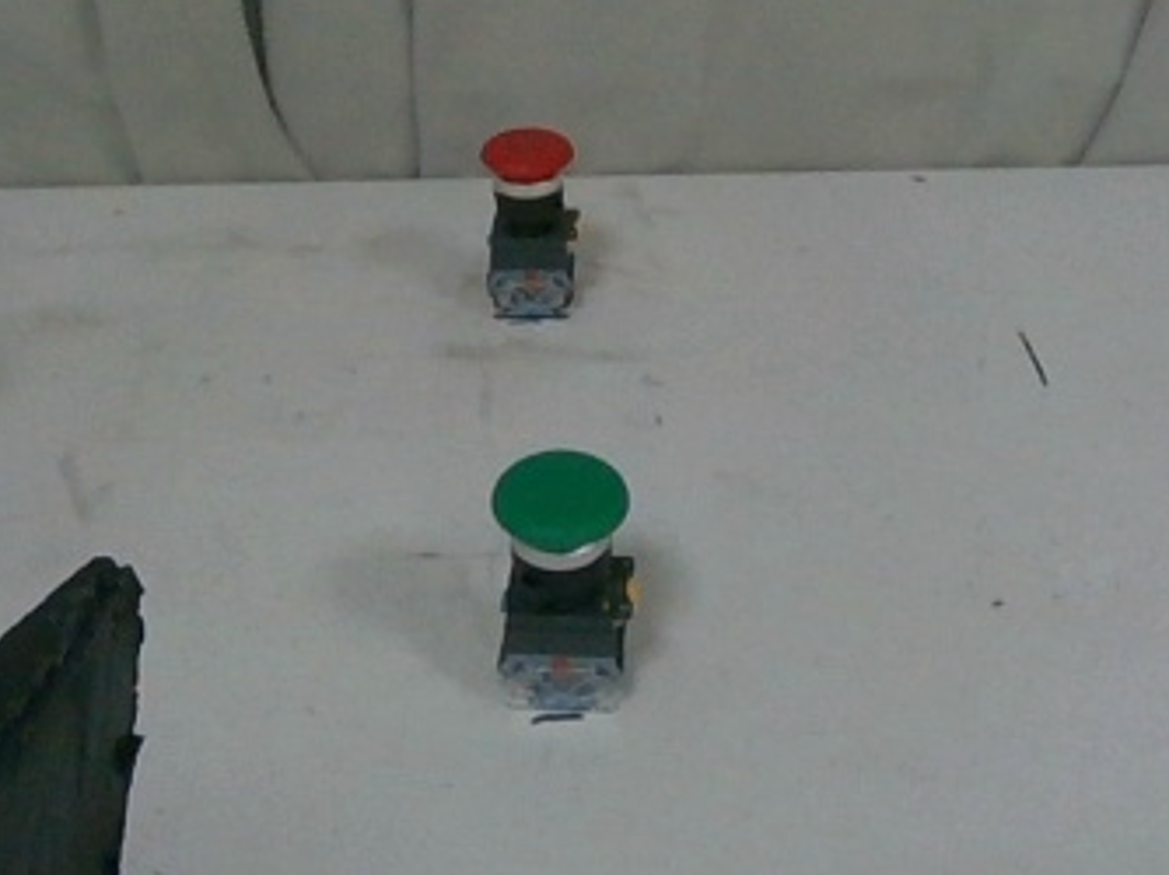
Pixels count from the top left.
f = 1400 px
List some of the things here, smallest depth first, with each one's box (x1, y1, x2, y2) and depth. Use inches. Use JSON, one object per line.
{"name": "green push button", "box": [494, 452, 630, 553], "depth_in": 15.1}
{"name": "red push button", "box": [480, 130, 574, 186], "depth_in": 22.4}

